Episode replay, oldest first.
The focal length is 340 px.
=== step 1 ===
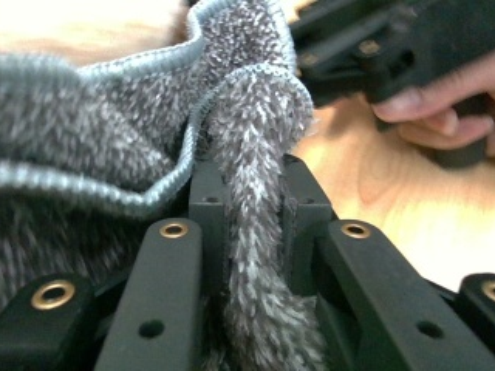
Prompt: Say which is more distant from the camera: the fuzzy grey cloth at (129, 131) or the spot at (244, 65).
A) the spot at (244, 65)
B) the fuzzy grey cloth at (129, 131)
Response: A) the spot at (244, 65)

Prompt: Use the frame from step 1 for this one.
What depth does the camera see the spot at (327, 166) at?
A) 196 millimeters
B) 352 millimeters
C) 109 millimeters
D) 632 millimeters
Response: A) 196 millimeters

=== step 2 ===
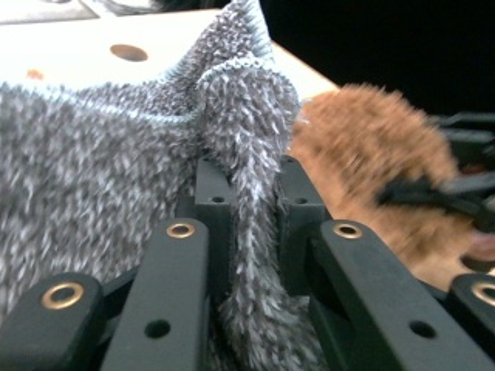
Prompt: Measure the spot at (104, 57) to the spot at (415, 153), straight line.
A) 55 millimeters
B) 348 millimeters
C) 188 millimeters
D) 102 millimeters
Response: B) 348 millimeters

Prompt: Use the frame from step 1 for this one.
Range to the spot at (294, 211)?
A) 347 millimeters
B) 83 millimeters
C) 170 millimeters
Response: B) 83 millimeters

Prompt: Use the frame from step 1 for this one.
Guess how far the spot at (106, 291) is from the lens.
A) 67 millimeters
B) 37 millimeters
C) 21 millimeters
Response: A) 67 millimeters

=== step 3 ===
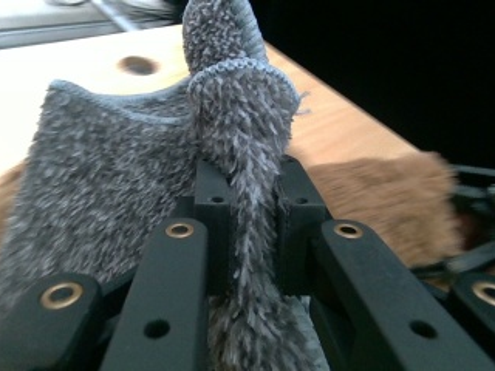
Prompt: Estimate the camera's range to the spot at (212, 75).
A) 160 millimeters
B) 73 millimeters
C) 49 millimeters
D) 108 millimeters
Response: D) 108 millimeters

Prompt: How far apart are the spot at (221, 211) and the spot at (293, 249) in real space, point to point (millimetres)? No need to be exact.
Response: 21 millimeters.

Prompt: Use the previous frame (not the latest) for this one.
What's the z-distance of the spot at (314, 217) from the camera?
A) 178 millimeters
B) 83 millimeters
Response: B) 83 millimeters

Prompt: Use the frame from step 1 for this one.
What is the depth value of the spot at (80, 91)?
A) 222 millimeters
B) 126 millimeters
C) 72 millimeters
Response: C) 72 millimeters

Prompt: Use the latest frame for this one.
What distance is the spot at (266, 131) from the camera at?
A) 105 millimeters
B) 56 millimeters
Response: A) 105 millimeters

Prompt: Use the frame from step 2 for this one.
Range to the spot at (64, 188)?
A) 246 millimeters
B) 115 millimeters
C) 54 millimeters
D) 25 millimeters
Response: B) 115 millimeters

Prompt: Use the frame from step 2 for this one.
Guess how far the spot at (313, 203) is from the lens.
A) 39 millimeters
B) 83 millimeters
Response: B) 83 millimeters

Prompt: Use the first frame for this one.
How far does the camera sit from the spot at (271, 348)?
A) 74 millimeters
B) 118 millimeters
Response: A) 74 millimeters

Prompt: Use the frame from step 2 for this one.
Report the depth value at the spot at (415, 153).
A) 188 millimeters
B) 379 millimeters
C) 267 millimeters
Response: A) 188 millimeters

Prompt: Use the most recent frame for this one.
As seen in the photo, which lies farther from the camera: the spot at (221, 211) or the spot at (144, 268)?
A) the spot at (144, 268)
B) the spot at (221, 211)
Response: B) the spot at (221, 211)

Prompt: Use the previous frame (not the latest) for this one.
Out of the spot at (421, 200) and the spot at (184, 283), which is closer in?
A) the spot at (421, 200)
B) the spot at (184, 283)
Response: B) the spot at (184, 283)

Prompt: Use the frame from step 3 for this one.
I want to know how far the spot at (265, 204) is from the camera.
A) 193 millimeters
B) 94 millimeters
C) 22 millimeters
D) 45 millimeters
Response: B) 94 millimeters

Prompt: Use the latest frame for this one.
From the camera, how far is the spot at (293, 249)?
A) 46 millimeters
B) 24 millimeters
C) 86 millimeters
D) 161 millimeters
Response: C) 86 millimeters

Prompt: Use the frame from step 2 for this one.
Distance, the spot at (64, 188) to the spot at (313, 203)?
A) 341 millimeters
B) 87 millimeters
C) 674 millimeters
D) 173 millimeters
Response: B) 87 millimeters

